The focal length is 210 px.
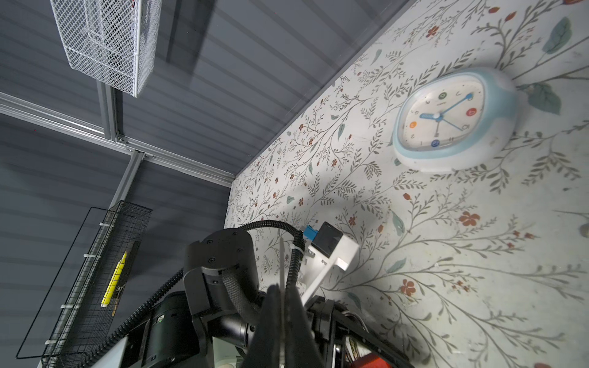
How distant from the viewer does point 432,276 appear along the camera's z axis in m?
0.210

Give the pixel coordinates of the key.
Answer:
(281, 254)

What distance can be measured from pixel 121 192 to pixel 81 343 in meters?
0.407

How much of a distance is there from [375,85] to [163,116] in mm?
631

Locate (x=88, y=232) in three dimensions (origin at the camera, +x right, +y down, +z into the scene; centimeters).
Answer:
(-60.8, 15.7, 64.2)

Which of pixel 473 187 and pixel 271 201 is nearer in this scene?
pixel 473 187

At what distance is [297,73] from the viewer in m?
0.506

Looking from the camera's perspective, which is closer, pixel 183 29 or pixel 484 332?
pixel 484 332

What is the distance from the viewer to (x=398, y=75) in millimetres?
317

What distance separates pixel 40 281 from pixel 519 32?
104.7 centimetres

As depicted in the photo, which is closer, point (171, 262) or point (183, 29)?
point (183, 29)

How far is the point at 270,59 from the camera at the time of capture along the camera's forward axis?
48.0 centimetres

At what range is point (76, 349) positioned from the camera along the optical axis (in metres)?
0.549

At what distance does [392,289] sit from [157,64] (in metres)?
0.646

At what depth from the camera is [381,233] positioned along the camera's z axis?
0.269 meters

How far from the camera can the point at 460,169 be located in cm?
20.3

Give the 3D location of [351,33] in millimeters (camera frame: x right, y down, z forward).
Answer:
(139, -281, 423)

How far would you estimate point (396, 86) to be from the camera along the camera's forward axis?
12.39 inches
